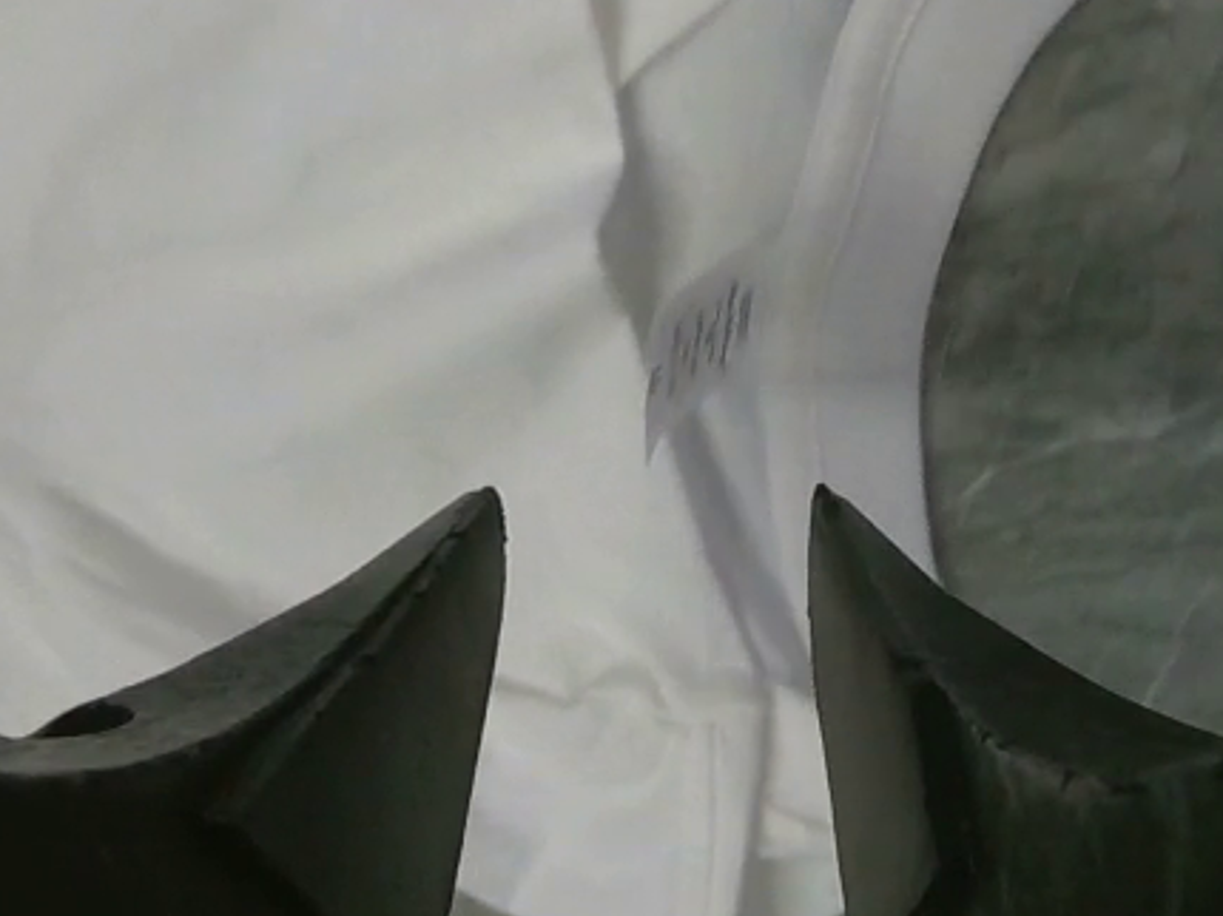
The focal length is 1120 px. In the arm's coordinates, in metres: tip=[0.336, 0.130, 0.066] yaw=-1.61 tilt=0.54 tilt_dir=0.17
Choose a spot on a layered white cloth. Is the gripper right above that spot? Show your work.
Layered white cloth: pixel (274, 92)
Going straight down, the gripper lands at: (703, 383)
Error right in the picture ~ -0.073 m
Error up in the picture ~ 0.051 m
Picture right, in the arm's axes = (cos(yaw), sin(yaw)) = (cos(-1.61), sin(-1.61)) = (-0.039, -0.999)
Picture up, in the arm's axes = (-sin(yaw), cos(yaw)) = (0.999, -0.039)
Move = error right * picture right + error up * picture up = -0.073 * (-0.039, -0.999) + 0.051 * (0.999, -0.039) = (0.054, 0.071) m
Target = tip + move = (0.336, 0.130) + (0.054, 0.071) = (0.390, 0.201) m
Distance to move = sqrt(0.054**2 + 0.071**2) = 0.089 m
Lined up (within 0.02 m)? 0.089 >= 0.02, so no
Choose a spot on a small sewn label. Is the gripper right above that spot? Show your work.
Small sewn label: pixel (709, 331)
Going straight down, the gripper lands at: (703, 383)
Error right in the picture ~ 0.002 m
Error up in the picture ~ 0.010 m
Picture right, in the arm's axes = (cos(yaw), sin(yaw)) = (cos(-1.61), sin(-1.61)) = (-0.039, -0.999)
Picture up, in the arm's axes = (-sin(yaw), cos(yaw)) = (0.999, -0.039)
Move = error right * picture right + error up * picture up = 0.002 * (-0.039, -0.999) + 0.010 * (0.999, -0.039) = (0.010, -0.002) m
Target = tip + move = (0.336, 0.130) + (0.010, -0.002) = (0.346, 0.128) m
Distance to move = sqrt(0.010**2 + (-0.002)**2) = 0.010 m
Lined up (within 0.02 m)? 0.010 < 0.02, so yes
